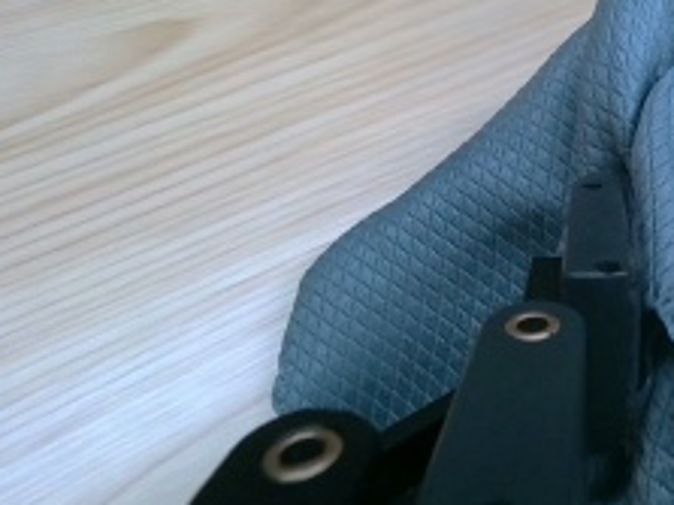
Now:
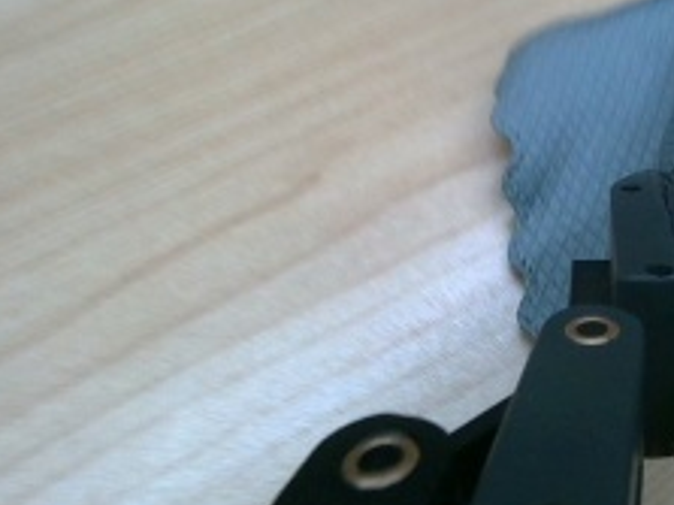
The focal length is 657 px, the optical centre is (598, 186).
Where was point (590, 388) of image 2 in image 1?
on the gripper
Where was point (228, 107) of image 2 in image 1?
[263, 244]
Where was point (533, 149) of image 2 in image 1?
hidden
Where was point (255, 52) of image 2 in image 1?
[288, 178]
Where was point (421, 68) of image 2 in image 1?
hidden
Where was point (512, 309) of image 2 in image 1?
hidden
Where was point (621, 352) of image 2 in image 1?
on the gripper
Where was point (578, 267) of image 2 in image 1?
on the gripper
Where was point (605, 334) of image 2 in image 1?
on the gripper
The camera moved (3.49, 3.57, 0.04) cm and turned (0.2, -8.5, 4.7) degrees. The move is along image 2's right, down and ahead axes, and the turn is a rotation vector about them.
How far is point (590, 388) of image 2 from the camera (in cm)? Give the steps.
Same point in image 1: it moves with the camera, so can't triangulate
Depth by eye ≈ 6.2 cm
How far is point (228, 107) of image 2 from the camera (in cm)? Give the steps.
Same point in image 1: (263, 244)
Lens distortion: small
With the camera's turn undone = (263, 244) rotated by (-0.2, 8.5, -4.7) degrees = (383, 265)
Shift in y = 265 - 107 = 158 px
Pixels from centre = 265 - 186 = 79 px
Depth = (focal length * move down - pixels from centre * move ahead) / shift = (657 * 3.57 - 79 * 0.04) / 158 = (2345.49 - 3.16) / 158 = 2342.33 / 158 = 14.8 cm
